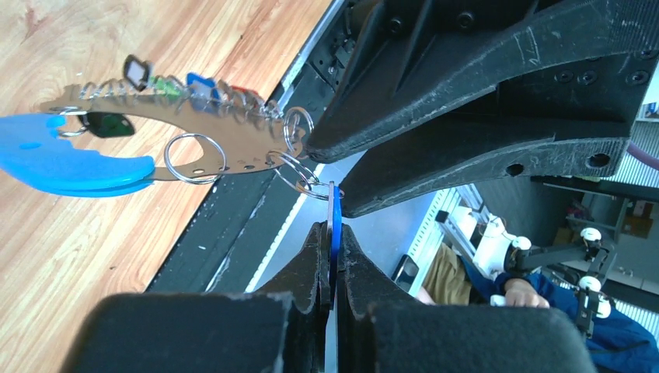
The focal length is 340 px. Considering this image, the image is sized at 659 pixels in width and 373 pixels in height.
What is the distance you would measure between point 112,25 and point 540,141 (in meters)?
0.350

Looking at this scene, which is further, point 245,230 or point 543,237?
point 543,237

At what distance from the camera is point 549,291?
95.9 centimetres

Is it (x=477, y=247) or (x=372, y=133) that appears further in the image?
(x=477, y=247)

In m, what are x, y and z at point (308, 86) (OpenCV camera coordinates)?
(-0.038, -0.141, 0.459)

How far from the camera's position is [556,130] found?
13.8cm

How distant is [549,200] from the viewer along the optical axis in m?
4.493

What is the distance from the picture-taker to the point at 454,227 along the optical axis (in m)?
0.844

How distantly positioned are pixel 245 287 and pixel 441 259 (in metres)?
0.713

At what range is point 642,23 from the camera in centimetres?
9.2

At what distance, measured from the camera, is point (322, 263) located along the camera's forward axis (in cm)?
9.6

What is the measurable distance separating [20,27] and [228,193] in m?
0.230

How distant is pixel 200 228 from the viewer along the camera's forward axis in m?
0.394

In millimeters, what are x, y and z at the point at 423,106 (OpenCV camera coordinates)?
(30, -29, 115)

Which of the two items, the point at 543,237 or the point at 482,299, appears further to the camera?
the point at 543,237

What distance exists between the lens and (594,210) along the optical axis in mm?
5004

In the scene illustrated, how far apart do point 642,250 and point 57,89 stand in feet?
18.039
